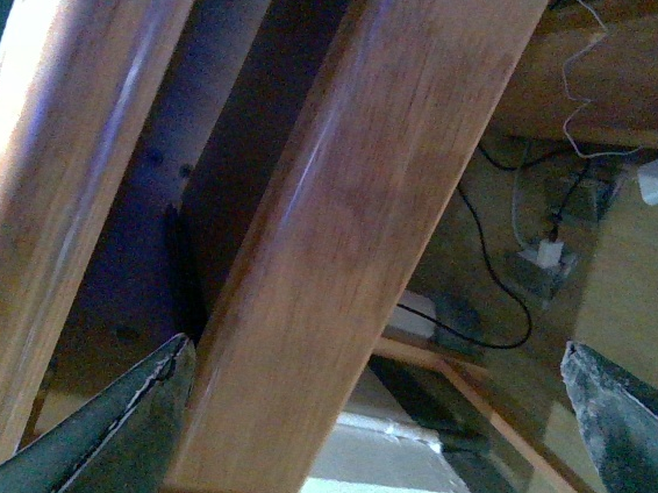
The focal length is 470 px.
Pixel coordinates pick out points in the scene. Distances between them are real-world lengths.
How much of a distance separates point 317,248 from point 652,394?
3.13 inches

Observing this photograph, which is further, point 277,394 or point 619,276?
point 619,276

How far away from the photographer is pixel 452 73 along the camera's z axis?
119mm

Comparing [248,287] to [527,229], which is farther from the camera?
[527,229]

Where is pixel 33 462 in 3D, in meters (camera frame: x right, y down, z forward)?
(-0.041, 0.030, 0.064)

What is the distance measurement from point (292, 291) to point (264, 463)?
2.25 inches

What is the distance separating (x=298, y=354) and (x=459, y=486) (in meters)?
0.69

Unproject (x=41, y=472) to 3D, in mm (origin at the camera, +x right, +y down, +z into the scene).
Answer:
(-39, 31, 62)

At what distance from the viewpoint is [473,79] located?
0.12 meters

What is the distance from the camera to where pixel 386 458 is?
70.1cm

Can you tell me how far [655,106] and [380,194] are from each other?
770 mm

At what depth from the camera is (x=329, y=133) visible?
0.12 meters

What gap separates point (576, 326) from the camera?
744 mm

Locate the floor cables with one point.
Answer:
(484,344)

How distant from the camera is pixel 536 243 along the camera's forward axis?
2.852 ft

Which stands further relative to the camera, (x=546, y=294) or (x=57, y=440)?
(x=546, y=294)

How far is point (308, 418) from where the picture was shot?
0.459ft

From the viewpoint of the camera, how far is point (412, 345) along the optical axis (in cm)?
79.3
